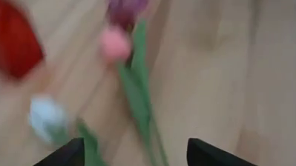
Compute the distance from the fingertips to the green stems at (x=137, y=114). 5.8 inches
